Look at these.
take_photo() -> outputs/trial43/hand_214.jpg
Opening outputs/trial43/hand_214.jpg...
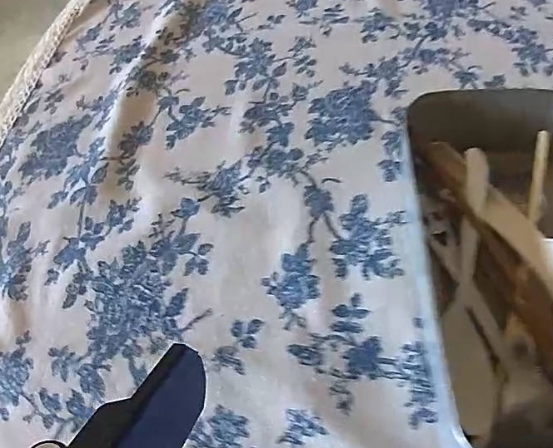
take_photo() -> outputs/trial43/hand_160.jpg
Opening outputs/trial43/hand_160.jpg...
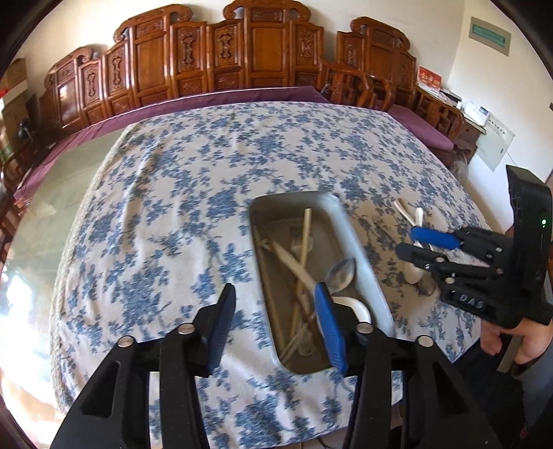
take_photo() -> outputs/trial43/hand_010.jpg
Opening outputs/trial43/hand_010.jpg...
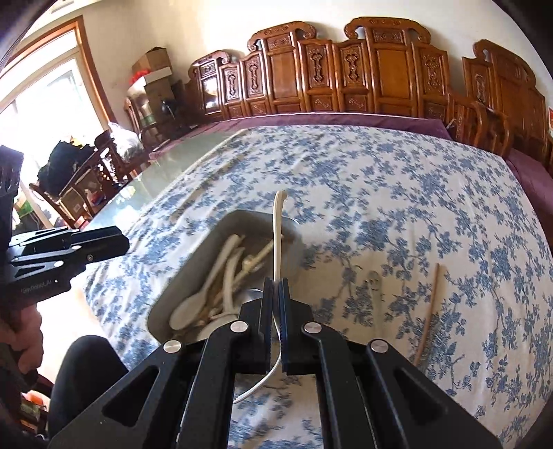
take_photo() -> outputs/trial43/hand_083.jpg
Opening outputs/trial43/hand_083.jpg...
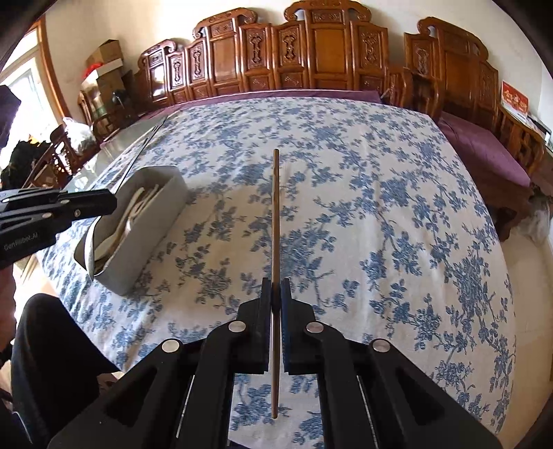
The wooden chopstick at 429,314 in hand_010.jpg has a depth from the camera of 0.18 m.
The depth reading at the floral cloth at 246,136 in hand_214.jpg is 0.35 m.
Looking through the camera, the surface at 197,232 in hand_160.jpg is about 0.29 m away.
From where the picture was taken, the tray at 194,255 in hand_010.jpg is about 0.26 m away.
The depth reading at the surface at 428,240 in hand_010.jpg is 0.25 m.
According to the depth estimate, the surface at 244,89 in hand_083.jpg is 1.18 m from the camera.
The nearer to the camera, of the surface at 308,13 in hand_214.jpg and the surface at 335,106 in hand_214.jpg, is the surface at 335,106 in hand_214.jpg.
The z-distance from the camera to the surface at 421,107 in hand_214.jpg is 0.27 m.
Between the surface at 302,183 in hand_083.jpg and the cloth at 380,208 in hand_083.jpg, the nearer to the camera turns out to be the cloth at 380,208 in hand_083.jpg.
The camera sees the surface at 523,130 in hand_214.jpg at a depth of 0.28 m.
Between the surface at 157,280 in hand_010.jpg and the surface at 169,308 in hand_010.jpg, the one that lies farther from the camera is the surface at 157,280 in hand_010.jpg.
